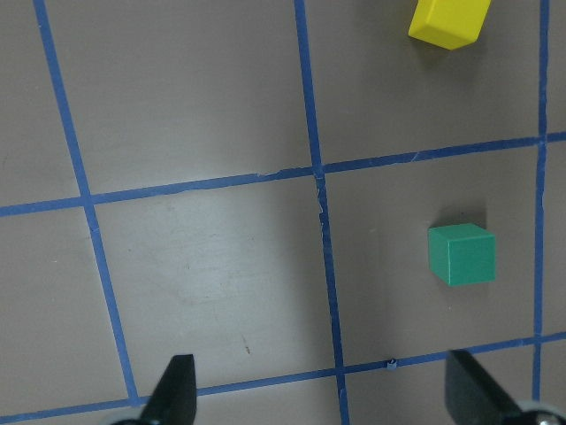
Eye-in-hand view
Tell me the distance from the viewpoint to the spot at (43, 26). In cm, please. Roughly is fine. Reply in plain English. Looks like 38 cm.
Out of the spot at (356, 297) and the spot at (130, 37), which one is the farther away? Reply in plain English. Farther: the spot at (356, 297)
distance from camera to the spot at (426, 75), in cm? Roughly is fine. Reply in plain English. Roughly 41 cm.
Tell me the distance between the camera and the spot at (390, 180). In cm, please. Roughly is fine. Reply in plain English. About 43 cm from the camera.
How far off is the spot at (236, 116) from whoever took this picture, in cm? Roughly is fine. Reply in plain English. It's about 41 cm away.
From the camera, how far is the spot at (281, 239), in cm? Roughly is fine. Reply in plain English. The camera is 44 cm from the spot at (281, 239).
